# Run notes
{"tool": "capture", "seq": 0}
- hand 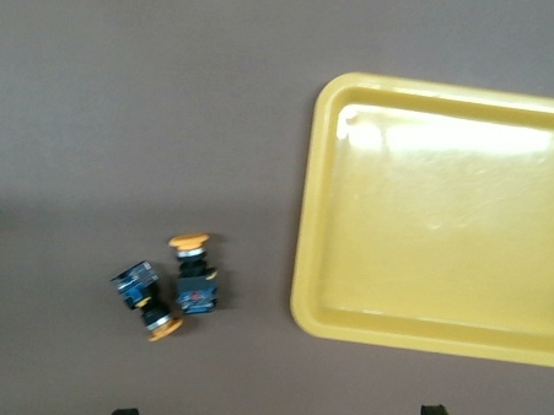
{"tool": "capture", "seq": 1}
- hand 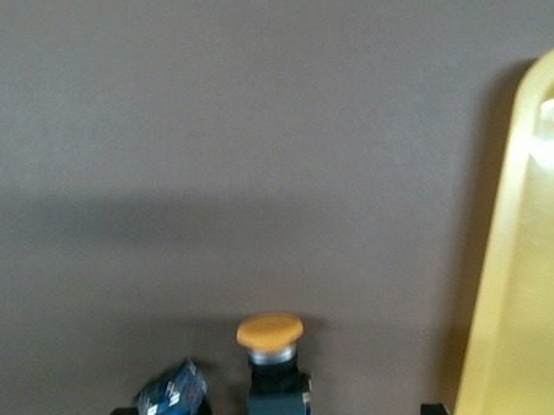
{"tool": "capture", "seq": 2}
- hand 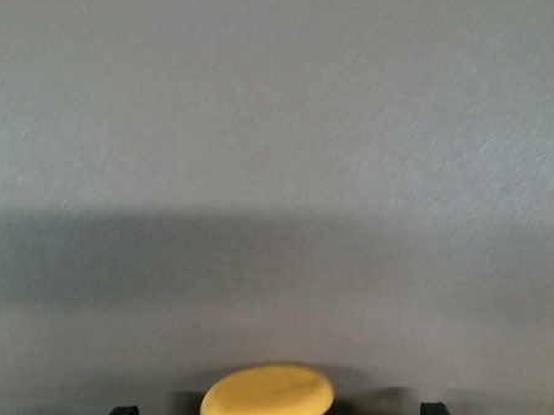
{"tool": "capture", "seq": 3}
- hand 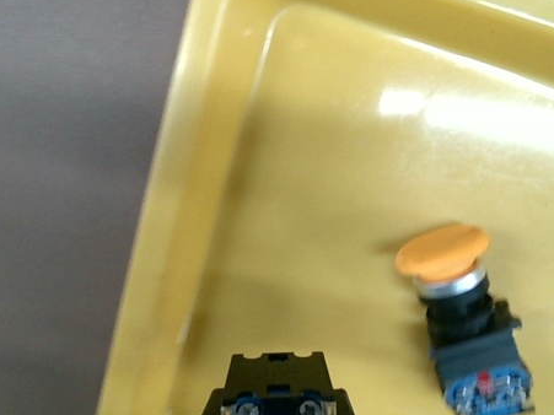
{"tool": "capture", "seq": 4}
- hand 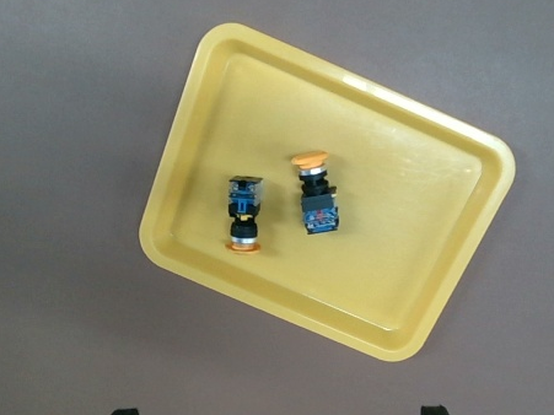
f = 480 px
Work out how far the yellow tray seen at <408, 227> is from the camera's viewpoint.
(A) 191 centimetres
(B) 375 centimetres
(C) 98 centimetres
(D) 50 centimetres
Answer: (D)
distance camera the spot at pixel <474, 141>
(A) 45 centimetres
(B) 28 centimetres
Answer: (A)
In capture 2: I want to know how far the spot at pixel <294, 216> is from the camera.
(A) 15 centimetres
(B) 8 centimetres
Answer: (A)
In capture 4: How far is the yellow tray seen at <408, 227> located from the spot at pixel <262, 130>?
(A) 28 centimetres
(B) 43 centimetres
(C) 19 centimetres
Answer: (C)
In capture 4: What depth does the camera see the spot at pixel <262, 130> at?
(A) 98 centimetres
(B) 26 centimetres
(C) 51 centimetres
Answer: (C)
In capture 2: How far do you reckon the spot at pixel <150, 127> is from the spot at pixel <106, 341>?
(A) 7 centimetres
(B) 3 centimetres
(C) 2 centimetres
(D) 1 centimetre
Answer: (A)
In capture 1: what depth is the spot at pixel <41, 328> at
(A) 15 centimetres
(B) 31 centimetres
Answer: (B)
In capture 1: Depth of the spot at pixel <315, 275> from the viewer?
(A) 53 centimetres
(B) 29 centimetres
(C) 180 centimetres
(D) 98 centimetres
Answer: (B)
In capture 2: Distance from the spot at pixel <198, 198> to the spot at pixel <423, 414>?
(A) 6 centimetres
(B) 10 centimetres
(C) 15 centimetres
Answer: (B)
